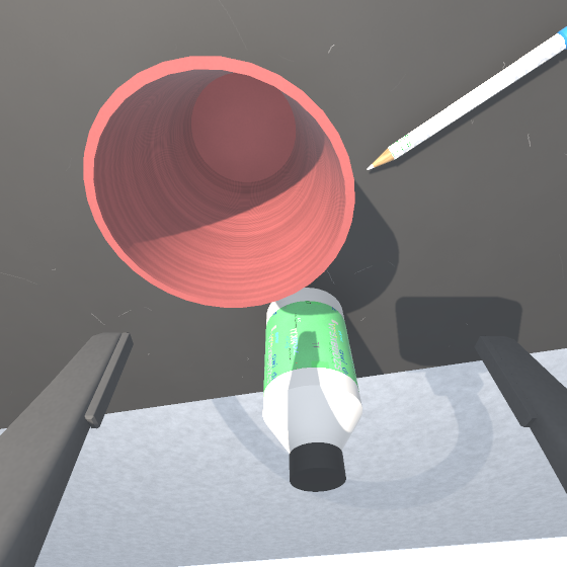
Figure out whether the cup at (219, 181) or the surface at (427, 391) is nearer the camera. The cup at (219, 181).
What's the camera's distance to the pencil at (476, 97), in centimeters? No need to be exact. About 18 cm.
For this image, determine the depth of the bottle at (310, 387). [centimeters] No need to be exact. About 20 cm.
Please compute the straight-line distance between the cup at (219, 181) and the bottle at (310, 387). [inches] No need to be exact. About 5 in.
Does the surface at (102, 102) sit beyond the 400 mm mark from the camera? No.
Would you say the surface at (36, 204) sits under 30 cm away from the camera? Yes.
